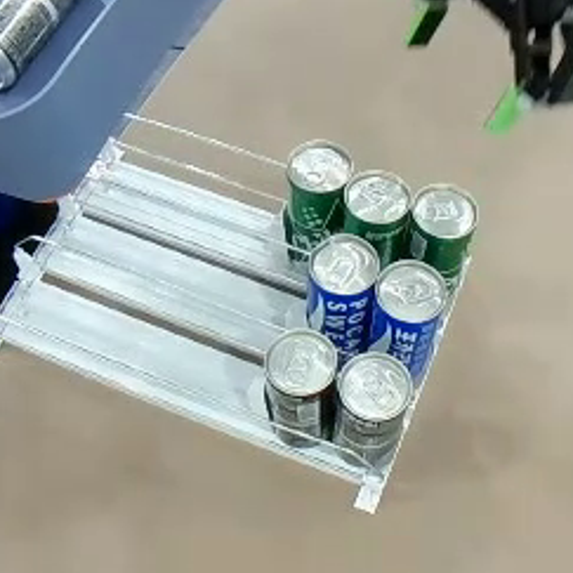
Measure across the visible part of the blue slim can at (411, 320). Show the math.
True span ~ 4.9 cm
Endpoints: (372, 309), (438, 328)
Apparent span = sqrt((438 - 372)**2 + (328 - 309)**2) = 69 px
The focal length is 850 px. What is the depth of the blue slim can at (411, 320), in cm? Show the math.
Depth = focal length * true span / apparent span = 850 * 4.9 / 69 = 60.4 cm
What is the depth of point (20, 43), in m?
0.504
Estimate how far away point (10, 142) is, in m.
0.457
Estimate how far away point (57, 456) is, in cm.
66.9
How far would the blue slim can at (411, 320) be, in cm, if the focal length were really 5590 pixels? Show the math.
Depth = focal length * true span / apparent span = 5590 * 4.9 / 69 = 397.0 cm
